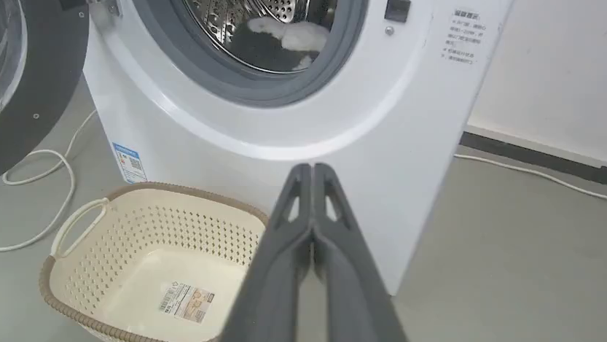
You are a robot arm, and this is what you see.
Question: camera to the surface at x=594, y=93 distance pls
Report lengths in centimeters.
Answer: approx. 76.6 centimeters

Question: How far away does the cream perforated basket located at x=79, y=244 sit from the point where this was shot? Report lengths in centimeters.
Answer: approx. 54.0 centimeters

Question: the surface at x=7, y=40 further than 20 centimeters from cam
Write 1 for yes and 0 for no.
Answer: 1

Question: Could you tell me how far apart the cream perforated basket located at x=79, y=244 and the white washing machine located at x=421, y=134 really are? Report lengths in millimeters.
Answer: approx. 517 millimeters

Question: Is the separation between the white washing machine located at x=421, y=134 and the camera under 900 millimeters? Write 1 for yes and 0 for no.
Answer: 1

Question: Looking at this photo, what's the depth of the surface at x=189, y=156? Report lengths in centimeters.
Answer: approx. 62.0 centimeters

